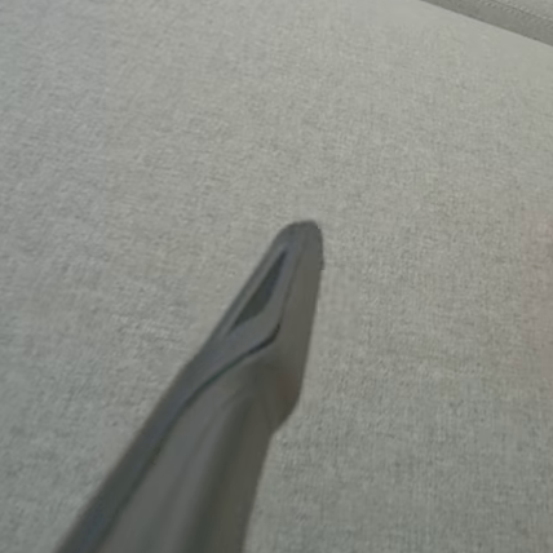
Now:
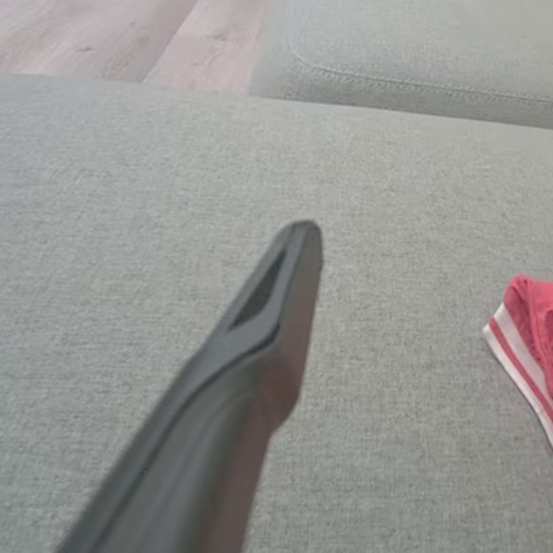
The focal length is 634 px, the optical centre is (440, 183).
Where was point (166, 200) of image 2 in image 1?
[243, 48]
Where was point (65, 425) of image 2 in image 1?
[148, 243]
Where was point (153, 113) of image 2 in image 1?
out of view
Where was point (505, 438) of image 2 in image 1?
out of view
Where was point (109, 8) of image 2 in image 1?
out of view
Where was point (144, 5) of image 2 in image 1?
out of view
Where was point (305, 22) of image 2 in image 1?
out of view
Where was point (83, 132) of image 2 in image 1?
out of view
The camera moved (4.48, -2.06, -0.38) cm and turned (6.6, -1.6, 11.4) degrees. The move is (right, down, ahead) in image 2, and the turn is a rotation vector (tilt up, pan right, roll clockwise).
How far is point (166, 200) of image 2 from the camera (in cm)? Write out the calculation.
Same point in image 1: (243, 48)
Lens distortion: small
Corrected for the turn = (243, 48) rotated by (-6.6, 1.6, -11.4) degrees = (250, 162)
Disparity in x = 250 - 166 = 84 px
Pixels from centre = 250 - 440 = -190 px
Depth = (focal length * move right - pixels from centre * move ahead) / disparity = (634 * 4.48 - (-190) * (-0.38)) / 84 = (2840.32 - 72.2) / 84 = 2768.12 / 84 = 33.0 cm
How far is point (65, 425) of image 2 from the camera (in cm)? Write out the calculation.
Same point in image 1: (148, 243)
Lens distortion: too large to triangulate
Depth ~ 21.3 cm
